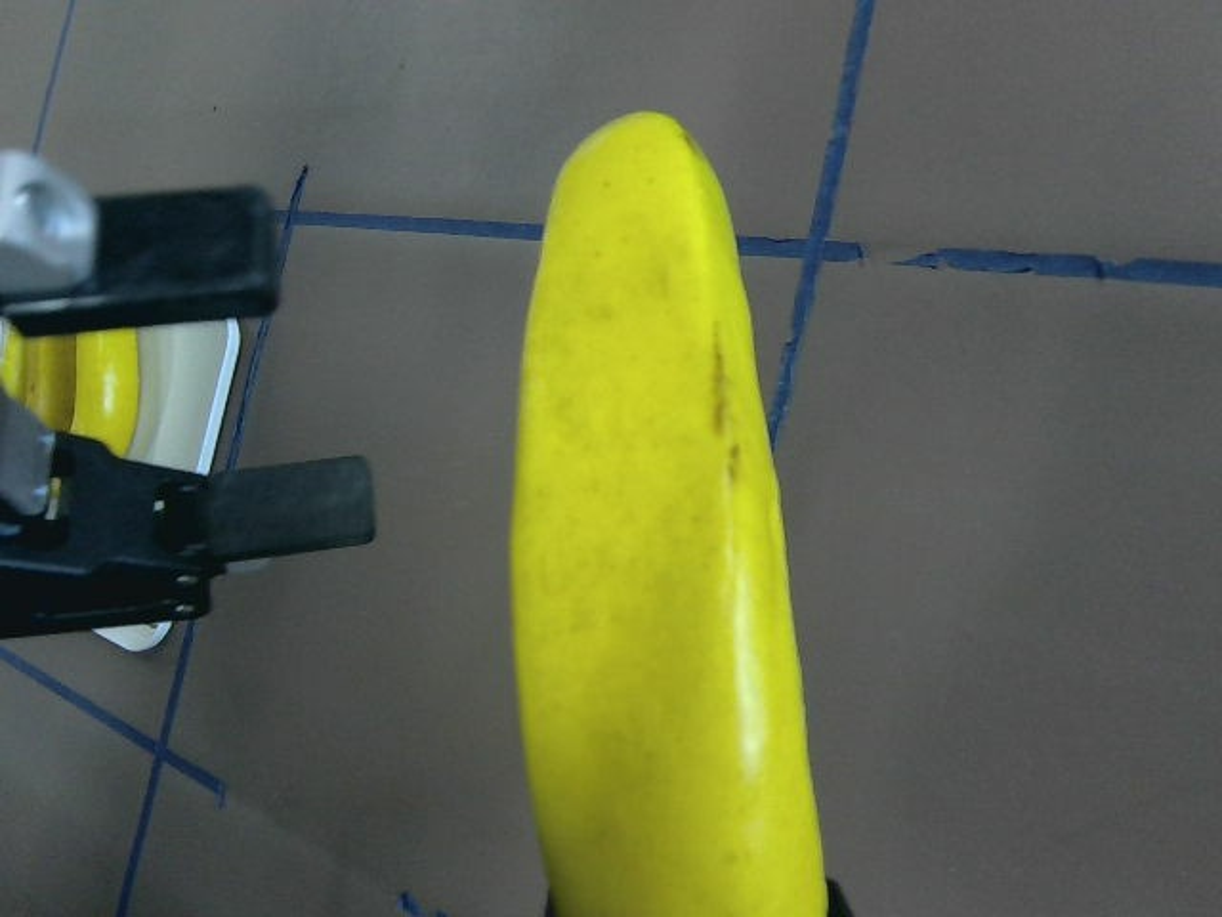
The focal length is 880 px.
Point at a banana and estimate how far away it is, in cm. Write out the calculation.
Position in the image: (655, 648)
Edge pixels: (513, 540), (778, 508)
Span in pixels = √((778 − 513)² + (540 − 508)²) = 267 px
True span ≈ 4.0 cm
Distance from the camera = focal length × true span / span in pixels = 880 × 4.0 / 267 = 13.2 cm
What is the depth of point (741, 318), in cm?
13.9
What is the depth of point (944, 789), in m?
0.38
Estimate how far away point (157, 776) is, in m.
0.63
